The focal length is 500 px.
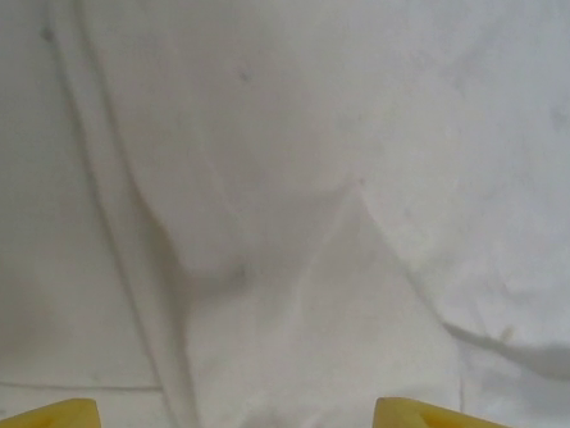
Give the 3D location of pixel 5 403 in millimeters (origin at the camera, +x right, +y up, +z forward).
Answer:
(-63, -43, 105)

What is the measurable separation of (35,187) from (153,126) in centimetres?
3.0

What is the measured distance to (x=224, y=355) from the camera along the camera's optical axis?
133 millimetres

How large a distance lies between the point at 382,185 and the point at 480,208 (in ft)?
0.147

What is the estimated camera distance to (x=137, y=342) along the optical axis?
0.120 metres

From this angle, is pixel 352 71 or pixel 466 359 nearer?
pixel 352 71

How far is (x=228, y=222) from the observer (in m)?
0.130

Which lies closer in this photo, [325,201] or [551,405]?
[325,201]

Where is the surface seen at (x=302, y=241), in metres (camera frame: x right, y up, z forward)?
(0.005, -0.008, 0.142)

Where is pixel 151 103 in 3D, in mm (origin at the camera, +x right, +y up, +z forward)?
(-31, 26, 116)

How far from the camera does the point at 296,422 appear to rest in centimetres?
14.3

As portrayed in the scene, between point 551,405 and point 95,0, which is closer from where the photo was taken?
point 95,0

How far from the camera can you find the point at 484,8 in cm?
16.8

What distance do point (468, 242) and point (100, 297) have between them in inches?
4.84

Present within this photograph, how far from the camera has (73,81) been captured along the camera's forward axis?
0.349 ft

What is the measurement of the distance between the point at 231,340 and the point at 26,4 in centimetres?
9.3

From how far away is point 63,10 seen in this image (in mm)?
104

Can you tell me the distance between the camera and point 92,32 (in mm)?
107

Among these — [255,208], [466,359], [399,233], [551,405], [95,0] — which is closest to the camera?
[95,0]

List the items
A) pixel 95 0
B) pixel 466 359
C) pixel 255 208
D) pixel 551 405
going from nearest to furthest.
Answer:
1. pixel 95 0
2. pixel 255 208
3. pixel 466 359
4. pixel 551 405

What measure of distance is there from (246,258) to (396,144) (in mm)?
59

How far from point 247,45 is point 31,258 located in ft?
0.239

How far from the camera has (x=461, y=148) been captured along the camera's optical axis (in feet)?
0.559
